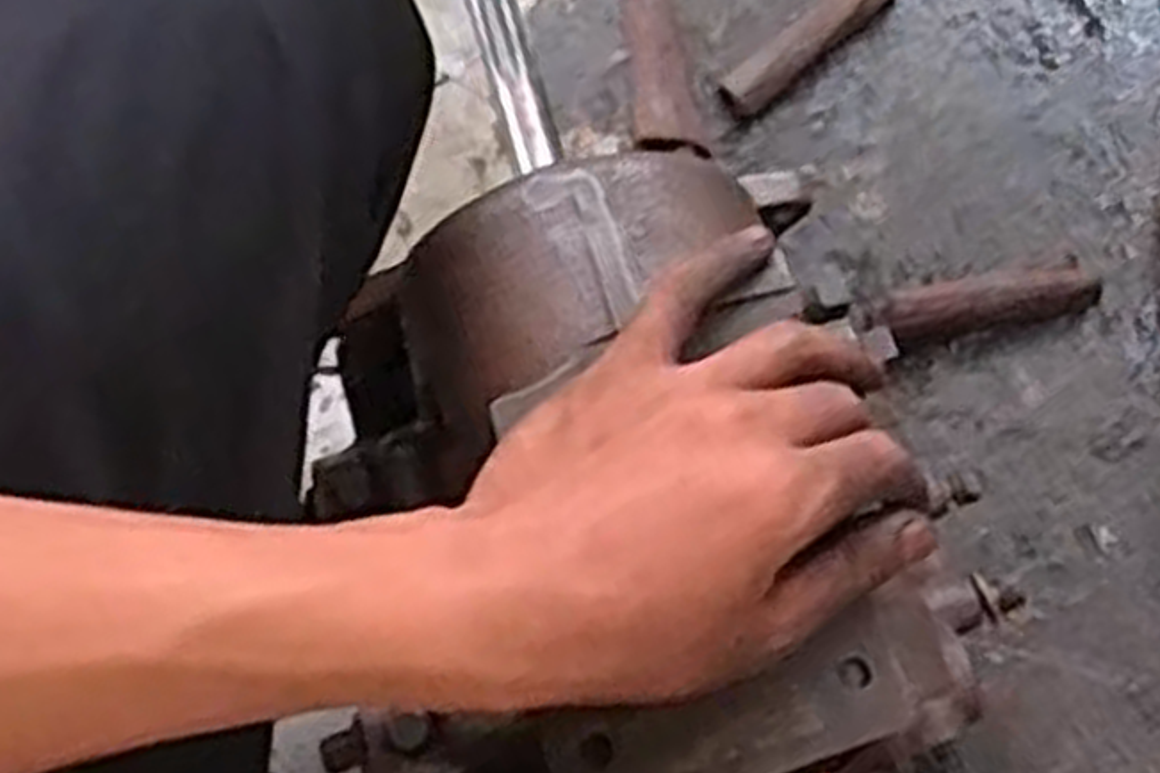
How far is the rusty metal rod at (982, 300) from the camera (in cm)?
64.8
